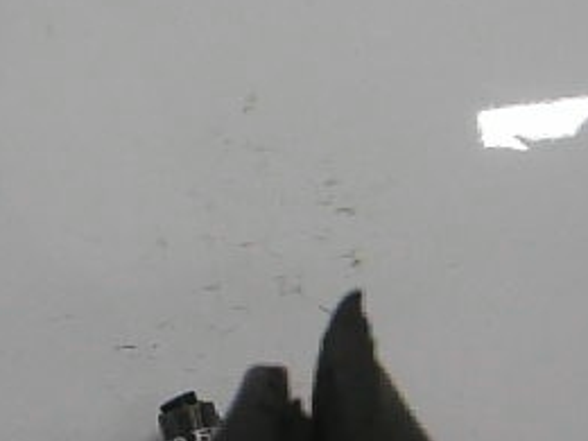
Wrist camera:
Q: Let me know the depth of the surface at column 394, row 16. Measure in cm. Roughly is fine.
A: 39 centimetres
Q: What distance separates the surface at column 143, row 134 from the camera (cm)? Roughly is fine.
A: 40 centimetres
Q: Find the real distance, not the image one, between the surface at column 394, row 16 and the surface at column 143, row 134. Measure in cm. Roughly is fine.
A: 10 centimetres
Q: Report the depth value at the surface at column 123, row 53. Measure in cm. Roughly is fine.
A: 40 centimetres
Q: How far off is the surface at column 451, row 44 from whoever took this picture (cm)? Roughly is fine.
A: 38 centimetres
Q: What's the camera depth reading for the surface at column 5, row 405 (cm)? Roughly is fine.
A: 40 centimetres
